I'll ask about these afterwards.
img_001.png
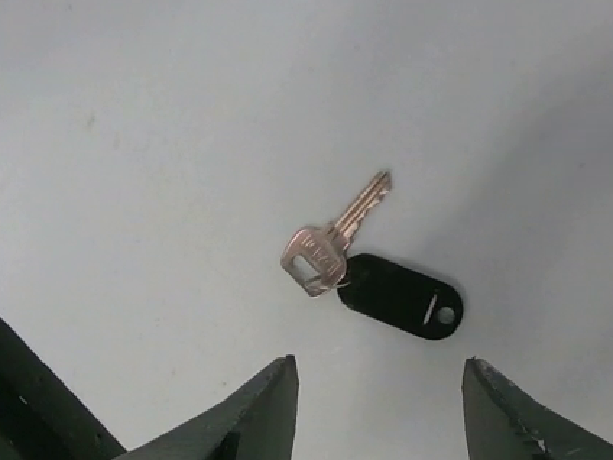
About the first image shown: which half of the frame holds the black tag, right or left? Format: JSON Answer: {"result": "right"}
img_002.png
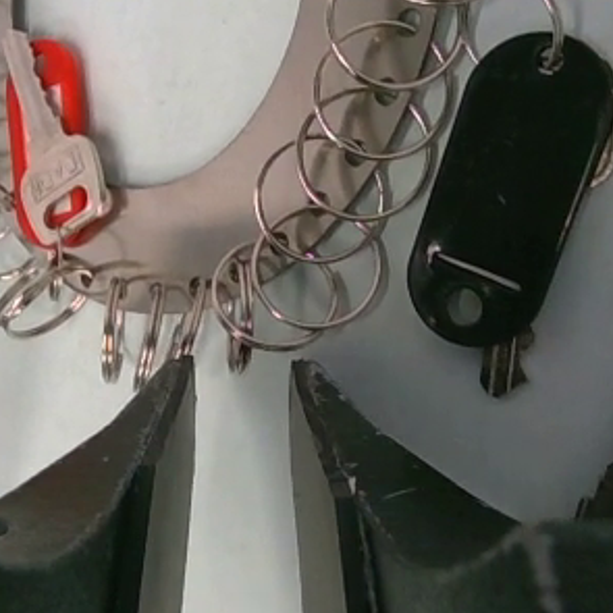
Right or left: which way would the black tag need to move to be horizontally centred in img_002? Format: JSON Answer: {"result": "left"}
